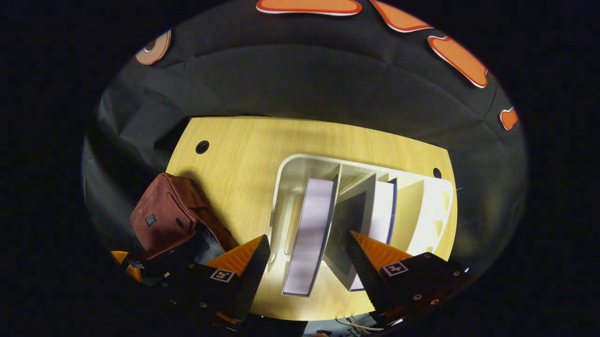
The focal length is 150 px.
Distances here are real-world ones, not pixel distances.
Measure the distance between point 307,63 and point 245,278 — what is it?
1.001ft

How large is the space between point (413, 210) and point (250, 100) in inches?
18.09

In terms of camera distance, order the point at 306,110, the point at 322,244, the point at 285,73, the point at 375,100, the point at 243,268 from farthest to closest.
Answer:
the point at 306,110
the point at 375,100
the point at 285,73
the point at 322,244
the point at 243,268

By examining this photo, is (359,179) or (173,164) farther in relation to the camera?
(173,164)

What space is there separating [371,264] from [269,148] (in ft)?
1.306

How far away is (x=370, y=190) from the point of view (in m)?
0.158

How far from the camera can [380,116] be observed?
13.18 inches

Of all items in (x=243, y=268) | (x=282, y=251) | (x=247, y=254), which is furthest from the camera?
(x=282, y=251)

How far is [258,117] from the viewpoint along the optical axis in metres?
0.462

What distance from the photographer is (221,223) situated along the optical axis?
327 millimetres

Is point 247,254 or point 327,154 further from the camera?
point 327,154

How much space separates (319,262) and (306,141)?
37.3cm

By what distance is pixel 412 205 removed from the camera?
223 mm

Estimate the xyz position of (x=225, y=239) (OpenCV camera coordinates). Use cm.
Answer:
(-17.8, 18.1, 29.1)

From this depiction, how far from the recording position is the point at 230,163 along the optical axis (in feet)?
1.305

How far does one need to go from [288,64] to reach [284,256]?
1.471 feet

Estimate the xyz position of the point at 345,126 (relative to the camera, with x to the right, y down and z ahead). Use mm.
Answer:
(142, -168, 461)

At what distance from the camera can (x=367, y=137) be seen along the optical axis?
450 mm

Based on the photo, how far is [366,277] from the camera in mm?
75

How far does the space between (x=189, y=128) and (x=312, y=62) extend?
20.32 inches

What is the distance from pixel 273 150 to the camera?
417 mm

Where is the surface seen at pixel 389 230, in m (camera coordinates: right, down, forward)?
(0.095, 0.071, 0.132)
